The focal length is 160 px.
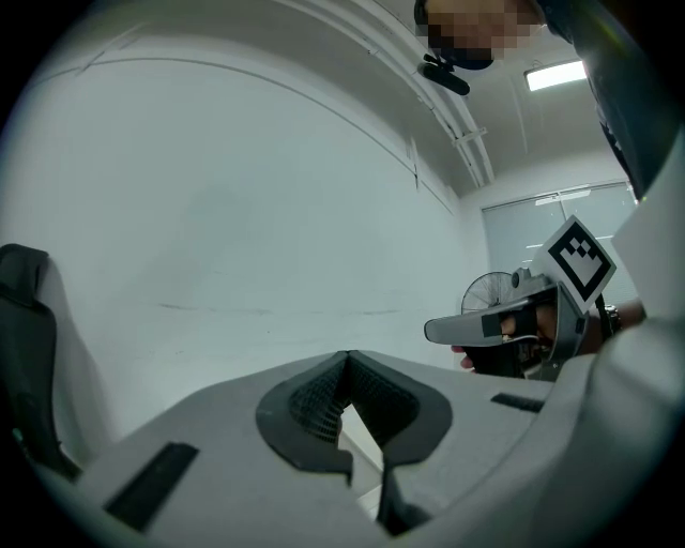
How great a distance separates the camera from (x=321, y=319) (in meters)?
0.604

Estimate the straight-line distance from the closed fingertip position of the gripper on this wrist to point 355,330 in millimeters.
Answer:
625

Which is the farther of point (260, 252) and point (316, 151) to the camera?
point (316, 151)

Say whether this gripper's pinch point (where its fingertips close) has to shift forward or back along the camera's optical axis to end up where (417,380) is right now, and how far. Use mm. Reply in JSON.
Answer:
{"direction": "back", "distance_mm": 48}

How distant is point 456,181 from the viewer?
2.061 metres

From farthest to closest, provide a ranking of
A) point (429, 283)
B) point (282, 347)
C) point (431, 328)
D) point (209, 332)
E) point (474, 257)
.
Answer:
point (474, 257) → point (429, 283) → point (282, 347) → point (209, 332) → point (431, 328)

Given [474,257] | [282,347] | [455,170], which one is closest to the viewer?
[282,347]

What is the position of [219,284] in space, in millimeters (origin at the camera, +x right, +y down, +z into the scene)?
(-367, 36, 414)

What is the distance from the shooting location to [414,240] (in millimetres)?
1061

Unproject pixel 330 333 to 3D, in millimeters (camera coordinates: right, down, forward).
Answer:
(-51, 245, 620)

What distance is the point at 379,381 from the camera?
7.4cm

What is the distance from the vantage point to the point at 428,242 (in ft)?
3.920

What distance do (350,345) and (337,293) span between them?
0.785ft

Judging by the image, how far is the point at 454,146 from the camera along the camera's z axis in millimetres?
1276

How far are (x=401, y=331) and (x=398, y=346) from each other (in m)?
0.090

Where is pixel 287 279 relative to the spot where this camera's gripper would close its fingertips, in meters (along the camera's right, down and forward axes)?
(-0.200, -0.026, 0.430)

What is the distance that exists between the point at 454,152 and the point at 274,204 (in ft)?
8.834

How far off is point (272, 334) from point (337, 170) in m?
0.764

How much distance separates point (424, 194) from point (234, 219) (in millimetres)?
1438

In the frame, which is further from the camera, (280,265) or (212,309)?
(280,265)

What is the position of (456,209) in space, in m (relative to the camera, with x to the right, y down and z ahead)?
(1.572, -0.873, 1.890)

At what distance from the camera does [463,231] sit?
6.527 ft

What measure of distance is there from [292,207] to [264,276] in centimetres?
27.8

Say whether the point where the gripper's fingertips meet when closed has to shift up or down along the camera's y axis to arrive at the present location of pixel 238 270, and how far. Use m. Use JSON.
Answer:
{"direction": "up", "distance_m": 0.059}

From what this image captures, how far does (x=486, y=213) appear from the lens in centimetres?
173.9

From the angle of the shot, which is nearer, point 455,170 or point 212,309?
point 212,309

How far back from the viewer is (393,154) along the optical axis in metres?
1.042
